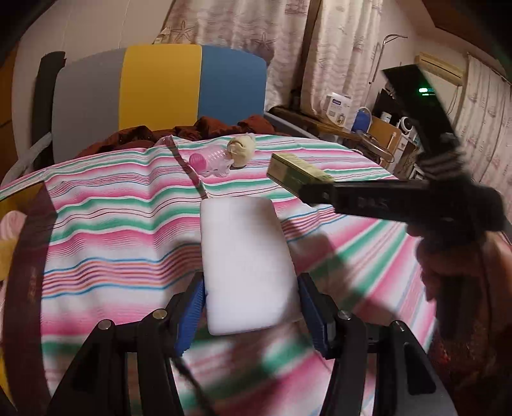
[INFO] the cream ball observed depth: 30.9 cm
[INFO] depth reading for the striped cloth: 19.6 cm
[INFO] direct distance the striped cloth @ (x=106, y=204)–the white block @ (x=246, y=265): 20.2 cm
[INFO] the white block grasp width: 5.5 cm
